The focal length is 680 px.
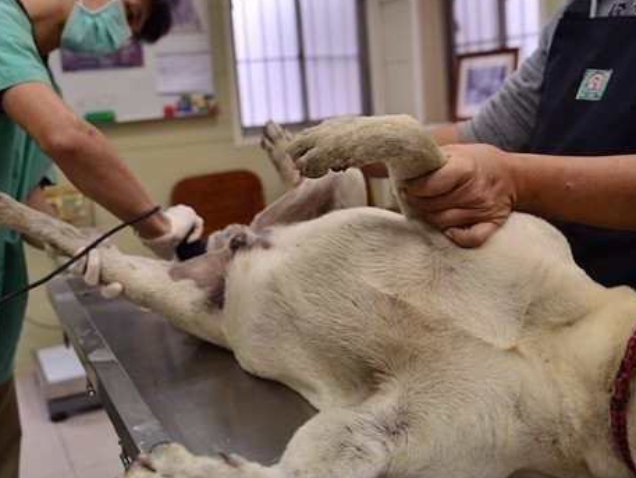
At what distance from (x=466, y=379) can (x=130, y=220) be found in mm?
863

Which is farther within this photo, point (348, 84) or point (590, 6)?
point (348, 84)

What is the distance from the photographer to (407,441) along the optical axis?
3.42 ft

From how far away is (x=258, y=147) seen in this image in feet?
15.4

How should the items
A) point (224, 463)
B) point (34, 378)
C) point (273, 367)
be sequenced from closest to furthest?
point (224, 463)
point (273, 367)
point (34, 378)

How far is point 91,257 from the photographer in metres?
1.53

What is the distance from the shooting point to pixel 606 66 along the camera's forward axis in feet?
4.05

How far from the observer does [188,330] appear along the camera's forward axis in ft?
5.13

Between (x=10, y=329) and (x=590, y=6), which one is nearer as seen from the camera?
(x=590, y=6)

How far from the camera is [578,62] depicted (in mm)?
1296

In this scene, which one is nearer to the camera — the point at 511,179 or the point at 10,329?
the point at 511,179

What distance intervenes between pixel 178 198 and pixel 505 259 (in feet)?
11.2

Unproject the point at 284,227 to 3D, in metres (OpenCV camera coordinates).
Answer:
(-0.07, -0.02, 1.45)

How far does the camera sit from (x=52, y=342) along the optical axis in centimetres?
418

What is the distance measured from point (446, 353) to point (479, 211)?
0.77 ft

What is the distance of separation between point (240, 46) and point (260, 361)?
378 centimetres

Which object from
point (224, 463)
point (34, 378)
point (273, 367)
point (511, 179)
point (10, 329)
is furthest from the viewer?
point (34, 378)

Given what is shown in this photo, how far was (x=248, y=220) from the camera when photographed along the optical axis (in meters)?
4.51

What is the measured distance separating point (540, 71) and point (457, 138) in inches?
9.4

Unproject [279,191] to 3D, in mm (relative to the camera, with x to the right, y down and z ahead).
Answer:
(-284, -343, 4864)

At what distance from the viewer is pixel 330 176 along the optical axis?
5.37 feet

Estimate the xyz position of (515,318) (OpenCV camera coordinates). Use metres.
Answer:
(0.32, 0.13, 1.13)

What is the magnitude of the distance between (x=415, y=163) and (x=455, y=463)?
45cm
